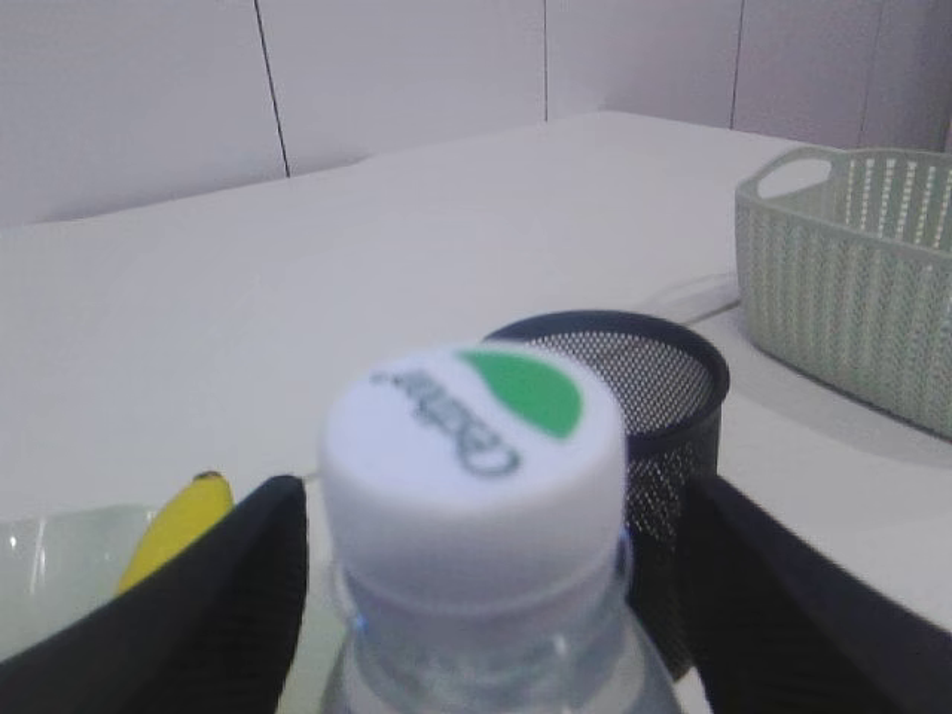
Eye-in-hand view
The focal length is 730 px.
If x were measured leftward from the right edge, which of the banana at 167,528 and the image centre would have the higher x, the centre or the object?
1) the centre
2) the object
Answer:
2
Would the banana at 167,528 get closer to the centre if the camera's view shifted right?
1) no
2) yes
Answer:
1
